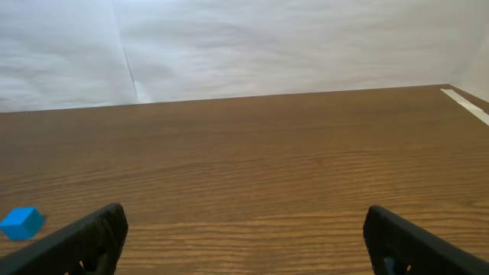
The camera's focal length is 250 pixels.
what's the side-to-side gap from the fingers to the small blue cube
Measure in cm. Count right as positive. -26.1
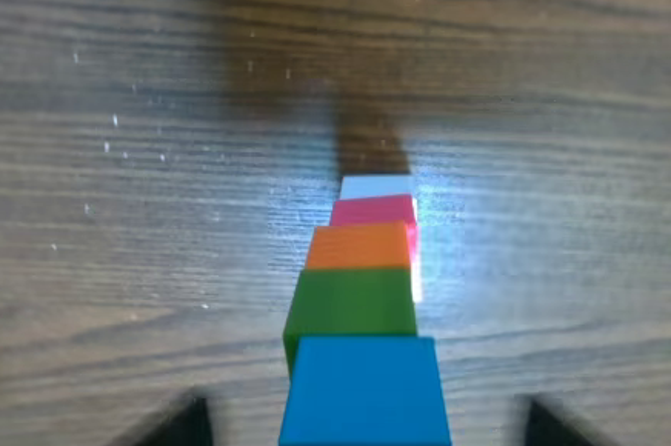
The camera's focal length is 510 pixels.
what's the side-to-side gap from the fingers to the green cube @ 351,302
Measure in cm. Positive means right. -0.3
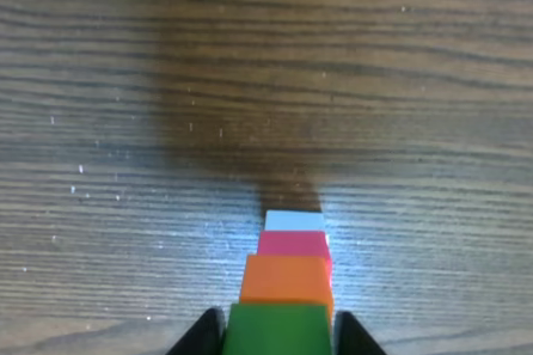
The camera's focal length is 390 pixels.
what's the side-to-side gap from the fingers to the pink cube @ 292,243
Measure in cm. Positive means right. 0.4
